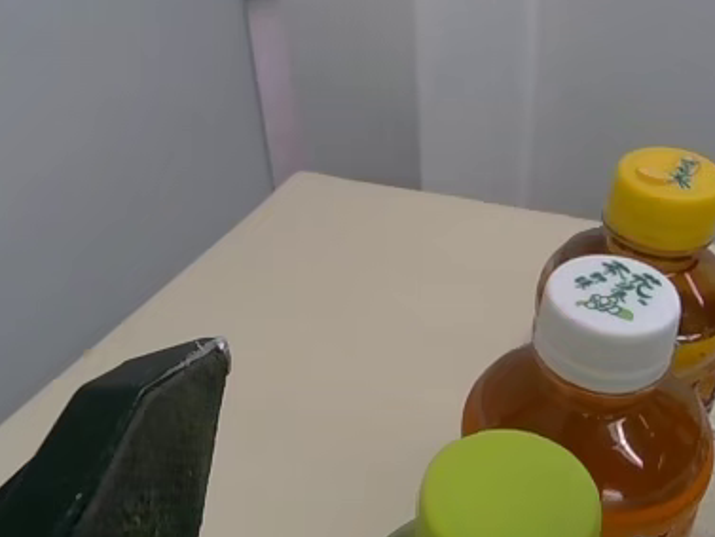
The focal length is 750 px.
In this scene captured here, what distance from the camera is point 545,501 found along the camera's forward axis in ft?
0.375

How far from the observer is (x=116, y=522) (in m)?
0.067

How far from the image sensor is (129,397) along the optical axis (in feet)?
0.250

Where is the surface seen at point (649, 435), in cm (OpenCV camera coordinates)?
(6.8, 3.9, 16.9)

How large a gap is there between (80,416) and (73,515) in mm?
14

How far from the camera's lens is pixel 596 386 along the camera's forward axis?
0.163m

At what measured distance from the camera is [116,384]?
8.0cm

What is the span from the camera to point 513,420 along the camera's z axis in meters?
0.181

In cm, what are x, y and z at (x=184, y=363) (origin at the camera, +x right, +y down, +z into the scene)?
(-2.0, 1.1, 8.9)

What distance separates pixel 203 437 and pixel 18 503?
1.18 inches

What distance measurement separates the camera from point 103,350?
650mm

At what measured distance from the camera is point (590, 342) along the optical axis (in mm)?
157

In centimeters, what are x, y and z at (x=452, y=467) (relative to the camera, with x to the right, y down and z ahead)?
(1.6, 3.3, 12.2)

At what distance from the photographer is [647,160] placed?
0.191 m
